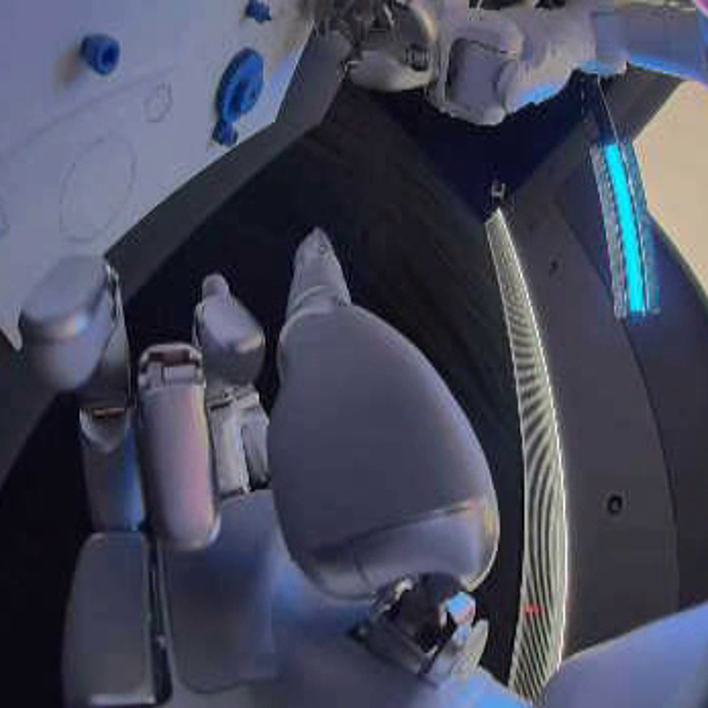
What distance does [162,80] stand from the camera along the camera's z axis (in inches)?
4.27

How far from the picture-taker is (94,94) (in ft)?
0.23

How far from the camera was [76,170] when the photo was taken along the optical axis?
0.09 meters

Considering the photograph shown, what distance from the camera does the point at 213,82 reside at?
159mm

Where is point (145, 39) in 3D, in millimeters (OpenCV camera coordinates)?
(-105, -137, 77)

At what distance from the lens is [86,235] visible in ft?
0.39

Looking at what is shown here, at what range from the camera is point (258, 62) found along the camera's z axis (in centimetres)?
17.9

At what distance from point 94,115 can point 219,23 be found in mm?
107

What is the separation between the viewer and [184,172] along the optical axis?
0.20 meters

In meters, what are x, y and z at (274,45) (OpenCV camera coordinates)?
(-0.070, -0.256, 0.203)

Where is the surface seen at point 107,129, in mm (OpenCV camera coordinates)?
(-137, -103, 91)

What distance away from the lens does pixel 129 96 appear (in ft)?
0.30

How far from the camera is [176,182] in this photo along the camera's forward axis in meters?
0.20
